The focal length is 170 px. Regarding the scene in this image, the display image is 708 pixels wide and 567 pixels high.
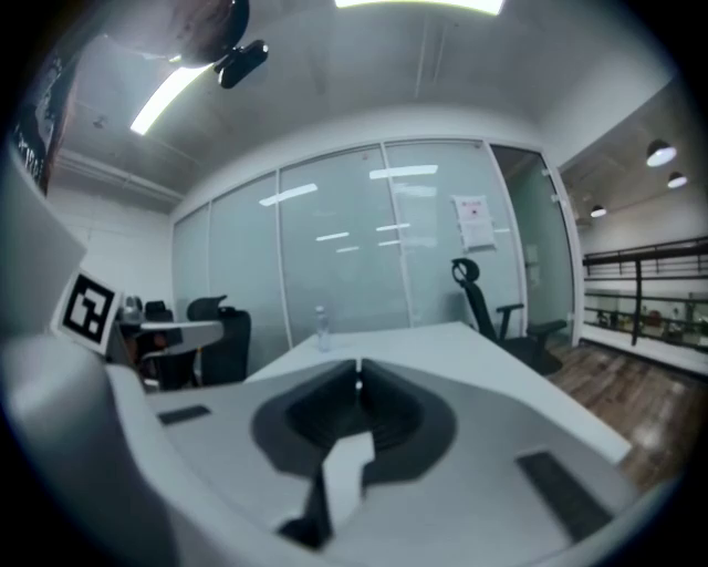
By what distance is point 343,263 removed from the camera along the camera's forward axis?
53.77 inches

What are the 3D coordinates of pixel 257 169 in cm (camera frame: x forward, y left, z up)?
(156.7, 118.2, 129.1)

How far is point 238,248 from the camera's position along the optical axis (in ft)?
5.104

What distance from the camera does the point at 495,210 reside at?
1167mm

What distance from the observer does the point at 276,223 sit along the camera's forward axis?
1.478 meters

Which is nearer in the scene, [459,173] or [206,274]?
[459,173]

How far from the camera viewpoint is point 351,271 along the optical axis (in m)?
1.354

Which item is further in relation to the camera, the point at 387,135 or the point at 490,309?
the point at 387,135

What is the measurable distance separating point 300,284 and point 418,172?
1.459 metres

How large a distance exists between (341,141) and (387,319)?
1.790 meters

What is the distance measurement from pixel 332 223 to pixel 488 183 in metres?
1.507

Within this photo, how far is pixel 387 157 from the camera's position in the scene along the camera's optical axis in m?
1.320

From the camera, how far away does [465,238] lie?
47.68 inches

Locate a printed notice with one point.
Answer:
(474,223)

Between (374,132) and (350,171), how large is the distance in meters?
0.544

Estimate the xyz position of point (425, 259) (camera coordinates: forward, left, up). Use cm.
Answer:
(126.7, -54.4, 15.9)

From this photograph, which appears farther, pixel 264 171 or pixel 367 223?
pixel 264 171

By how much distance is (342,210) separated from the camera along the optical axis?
1375 millimetres
